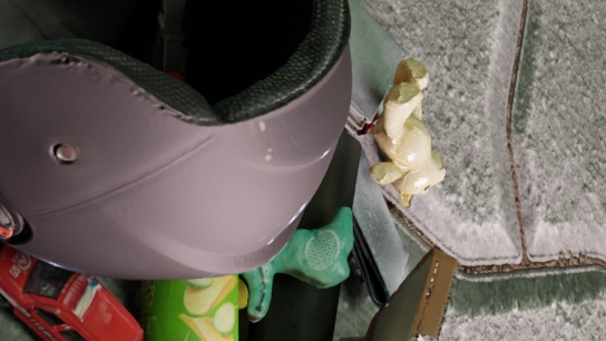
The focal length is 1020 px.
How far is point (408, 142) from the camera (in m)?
0.872
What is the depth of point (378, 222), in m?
0.888
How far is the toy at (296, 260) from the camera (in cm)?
73.5
